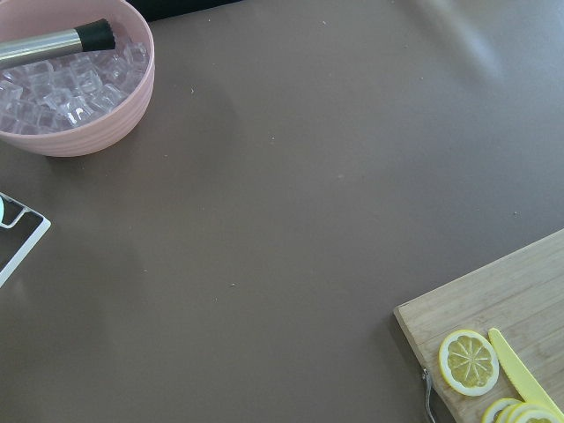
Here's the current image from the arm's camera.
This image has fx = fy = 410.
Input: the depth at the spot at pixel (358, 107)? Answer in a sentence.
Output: Measured from the camera, the spot at pixel (358, 107) is 52.4 cm away.
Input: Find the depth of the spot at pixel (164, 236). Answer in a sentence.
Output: The z-distance from the camera to the spot at pixel (164, 236) is 43.7 cm.
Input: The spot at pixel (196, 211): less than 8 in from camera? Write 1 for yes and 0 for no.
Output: 0
